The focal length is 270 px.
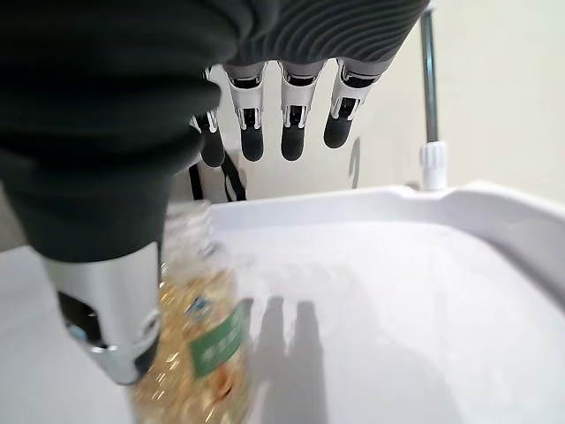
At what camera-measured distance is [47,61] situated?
0.031m

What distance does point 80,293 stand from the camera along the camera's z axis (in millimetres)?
48

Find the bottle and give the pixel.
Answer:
(201, 352)

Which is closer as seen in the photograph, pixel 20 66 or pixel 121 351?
pixel 20 66

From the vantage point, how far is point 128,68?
3.3cm

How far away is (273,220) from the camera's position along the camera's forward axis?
411mm

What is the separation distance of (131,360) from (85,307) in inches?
0.75

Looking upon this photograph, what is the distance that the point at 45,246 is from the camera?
0.043 m

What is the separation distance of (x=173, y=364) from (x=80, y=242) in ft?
0.209

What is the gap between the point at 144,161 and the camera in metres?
0.040

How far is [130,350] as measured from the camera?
0.193ft

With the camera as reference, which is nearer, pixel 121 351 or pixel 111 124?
pixel 111 124

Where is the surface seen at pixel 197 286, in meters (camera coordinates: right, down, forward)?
(-0.025, 0.023, 0.085)

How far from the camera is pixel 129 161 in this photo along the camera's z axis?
3.9 cm

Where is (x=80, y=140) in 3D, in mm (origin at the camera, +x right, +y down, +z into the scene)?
(-26, -10, 36)

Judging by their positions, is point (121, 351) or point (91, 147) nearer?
point (91, 147)

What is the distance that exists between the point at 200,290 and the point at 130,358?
0.028 meters
